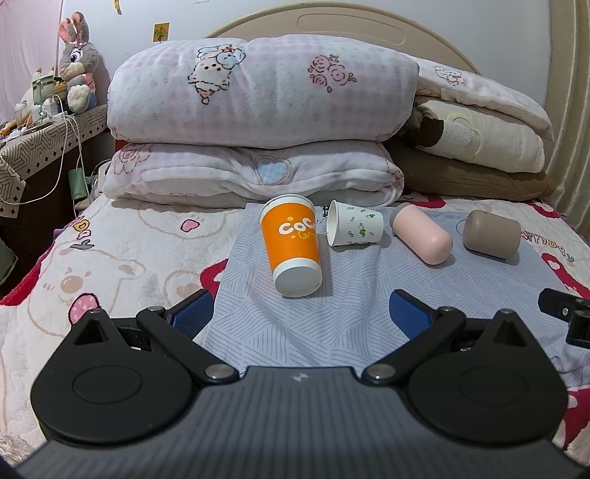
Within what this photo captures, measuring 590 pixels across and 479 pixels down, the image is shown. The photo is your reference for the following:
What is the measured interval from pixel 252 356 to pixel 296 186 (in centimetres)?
33.1

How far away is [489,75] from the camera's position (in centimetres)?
84.5

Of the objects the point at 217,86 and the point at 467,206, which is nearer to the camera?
the point at 217,86

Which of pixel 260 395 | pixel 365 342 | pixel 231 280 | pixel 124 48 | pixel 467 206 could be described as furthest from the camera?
pixel 124 48

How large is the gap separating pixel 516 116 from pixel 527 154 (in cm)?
11.6

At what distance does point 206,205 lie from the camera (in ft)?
1.759

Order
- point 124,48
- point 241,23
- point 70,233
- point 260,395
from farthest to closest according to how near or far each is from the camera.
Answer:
point 124,48
point 241,23
point 70,233
point 260,395

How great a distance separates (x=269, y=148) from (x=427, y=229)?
324 mm

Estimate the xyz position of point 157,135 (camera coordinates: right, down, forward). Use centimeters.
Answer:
(-26.2, -17.2, 44.4)

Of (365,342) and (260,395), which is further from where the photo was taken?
(365,342)

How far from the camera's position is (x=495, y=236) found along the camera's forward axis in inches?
15.26

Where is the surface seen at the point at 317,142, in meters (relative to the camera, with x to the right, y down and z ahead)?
(0.038, -0.169, 0.519)

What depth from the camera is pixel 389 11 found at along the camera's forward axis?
73.2 centimetres

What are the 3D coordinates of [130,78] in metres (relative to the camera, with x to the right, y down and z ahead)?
(-0.313, -0.279, 0.385)

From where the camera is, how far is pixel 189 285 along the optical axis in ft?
1.182

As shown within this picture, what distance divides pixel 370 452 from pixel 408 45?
112.2 centimetres

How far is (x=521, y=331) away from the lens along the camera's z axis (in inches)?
2.68

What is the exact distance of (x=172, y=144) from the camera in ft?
1.543

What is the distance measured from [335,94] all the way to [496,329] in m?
0.445

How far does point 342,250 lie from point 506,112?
649 millimetres

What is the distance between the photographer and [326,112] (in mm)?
449

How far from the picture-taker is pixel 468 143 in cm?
56.8

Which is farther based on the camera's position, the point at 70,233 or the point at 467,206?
the point at 467,206
